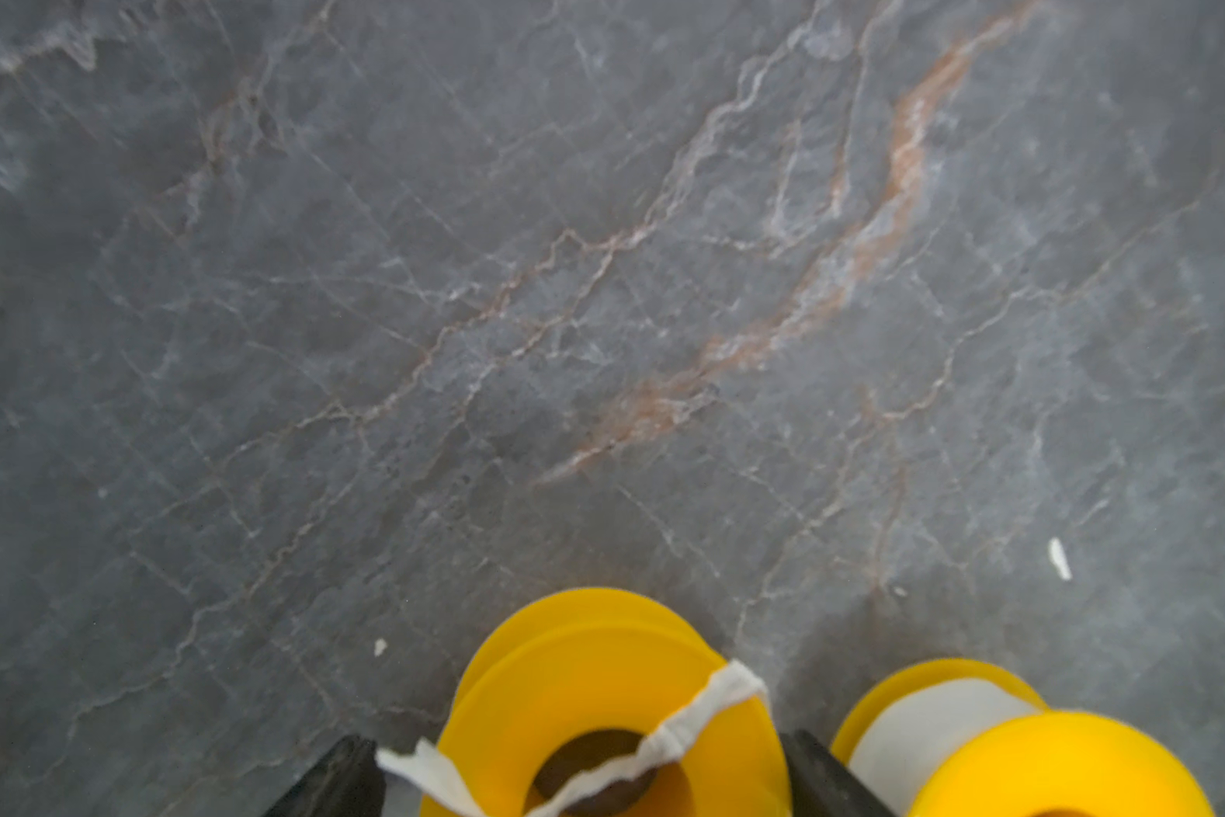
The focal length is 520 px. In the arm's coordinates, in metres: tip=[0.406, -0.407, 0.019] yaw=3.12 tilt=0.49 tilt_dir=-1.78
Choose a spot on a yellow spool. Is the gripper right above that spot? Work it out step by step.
Yellow spool: pixel (1067, 816)
Going straight down, the gripper lands at: (568, 728)
Gap right in the picture: about 0.086 m
Gap up in the picture: about -0.009 m
Picture right, in the arm's axes = (cos(yaw), sin(yaw)) = (cos(3.12), sin(3.12)) = (-1.000, 0.022)
Picture up, in the arm's axes = (-sin(yaw), cos(yaw)) = (-0.022, -1.000)
Move = gap right * picture right + gap up * picture up = 0.086 * (-1.000, 0.022) + (-0.009) * (-0.022, -1.000) = (-0.086, 0.011) m
New position = tip + move = (0.406, -0.407) + (-0.086, 0.011) = (0.320, -0.396) m
Distance to move = sqrt((-0.086)^2 + 0.011^2) = 0.087 m
Lined up (within 0.02 m)? 0.087 >= 0.02, so no
